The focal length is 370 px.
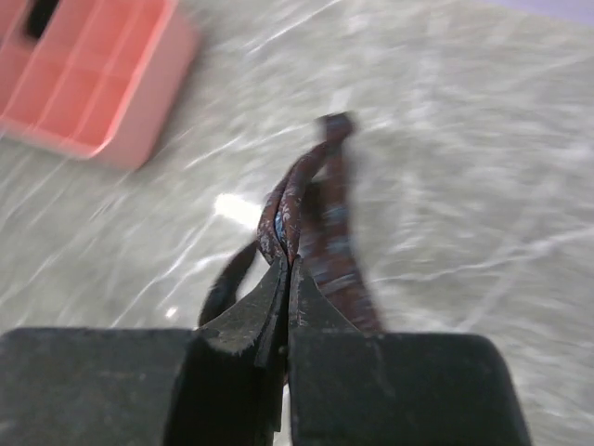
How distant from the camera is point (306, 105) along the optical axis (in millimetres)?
466

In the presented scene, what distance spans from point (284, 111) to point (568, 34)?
349mm

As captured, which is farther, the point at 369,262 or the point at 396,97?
the point at 396,97

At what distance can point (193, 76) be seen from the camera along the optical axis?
506mm

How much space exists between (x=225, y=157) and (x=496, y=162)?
32.5 cm

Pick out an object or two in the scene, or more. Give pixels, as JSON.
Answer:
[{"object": "dark brown-maroon tie", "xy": [320, 223]}]

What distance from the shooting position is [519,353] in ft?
1.20

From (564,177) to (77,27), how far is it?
66.3 cm

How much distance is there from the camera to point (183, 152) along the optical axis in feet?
1.59

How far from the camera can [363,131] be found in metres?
0.45

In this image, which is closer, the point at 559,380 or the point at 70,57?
the point at 559,380

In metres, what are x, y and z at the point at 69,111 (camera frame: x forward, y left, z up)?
(0.483, 0.315, 0.146)

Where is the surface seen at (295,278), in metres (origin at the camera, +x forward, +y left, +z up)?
(0.118, 0.003, -0.018)

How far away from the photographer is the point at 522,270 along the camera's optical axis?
1.255 ft

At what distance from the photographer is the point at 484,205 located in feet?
1.32

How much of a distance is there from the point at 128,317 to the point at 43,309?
4.99 inches

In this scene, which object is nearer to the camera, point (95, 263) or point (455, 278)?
point (455, 278)

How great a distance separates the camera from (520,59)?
430mm
